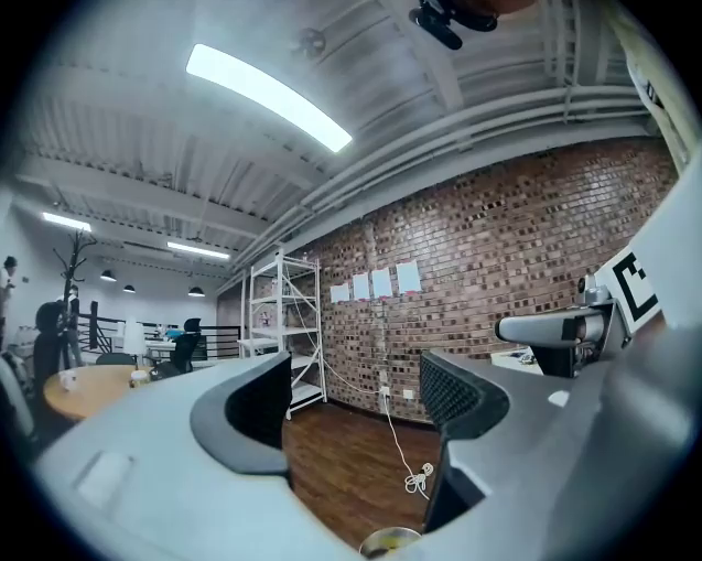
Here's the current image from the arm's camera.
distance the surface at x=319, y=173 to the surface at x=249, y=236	1.72 meters.
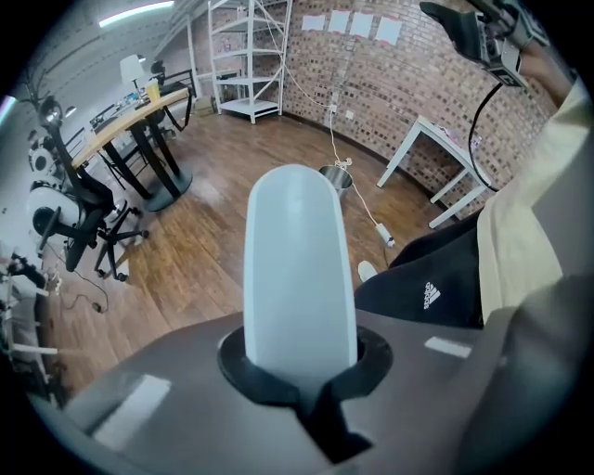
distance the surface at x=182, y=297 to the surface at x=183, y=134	2.29 meters.
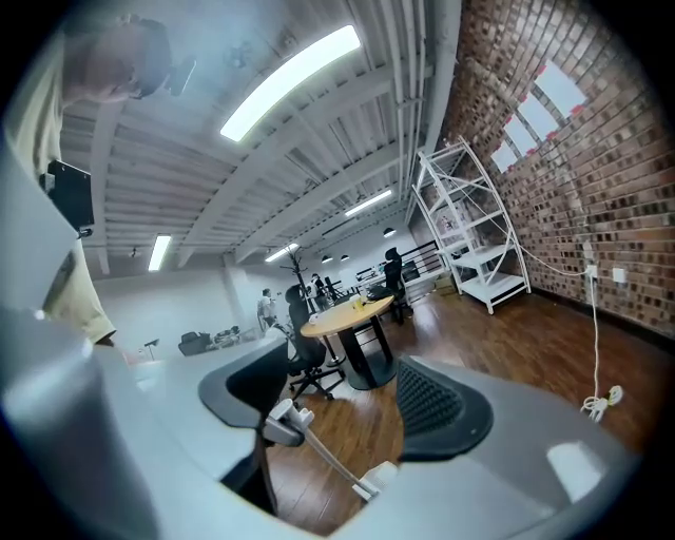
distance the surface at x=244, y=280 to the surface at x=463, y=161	5.45 meters.
